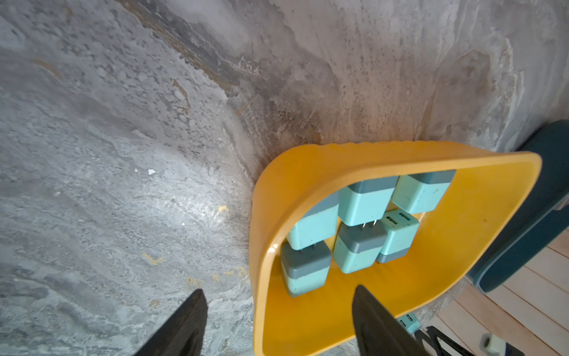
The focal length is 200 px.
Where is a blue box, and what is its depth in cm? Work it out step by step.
Location: (315, 227)
Endpoints: (289, 243), (337, 211)
Apparent size = sqrt((337 - 289)^2 + (243 - 211)^2) = 58 px
True size ≈ 4.2 cm
Distance = focal length * true size / apparent size = 200 * 4.2 / 58 = 14.5 cm
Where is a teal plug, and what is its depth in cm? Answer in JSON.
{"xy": [419, 192], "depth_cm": 17.7}
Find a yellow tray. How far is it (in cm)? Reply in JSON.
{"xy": [301, 325], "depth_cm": 16.7}
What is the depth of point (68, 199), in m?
0.110
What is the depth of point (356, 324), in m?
0.090
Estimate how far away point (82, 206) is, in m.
0.114
